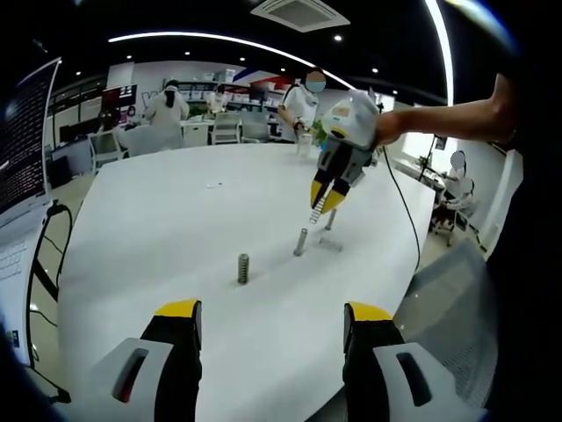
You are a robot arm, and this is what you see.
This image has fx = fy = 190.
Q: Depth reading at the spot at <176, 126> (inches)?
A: Roughly 44.3 in.
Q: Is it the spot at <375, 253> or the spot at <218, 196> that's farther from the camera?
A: The spot at <218, 196>.
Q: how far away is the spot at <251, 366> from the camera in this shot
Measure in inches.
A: Roughly 6.7 in.
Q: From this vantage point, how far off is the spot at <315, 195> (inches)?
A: Roughly 12.1 in.
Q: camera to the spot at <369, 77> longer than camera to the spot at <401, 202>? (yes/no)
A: Yes.
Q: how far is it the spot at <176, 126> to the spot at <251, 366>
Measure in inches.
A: Roughly 58.1 in.
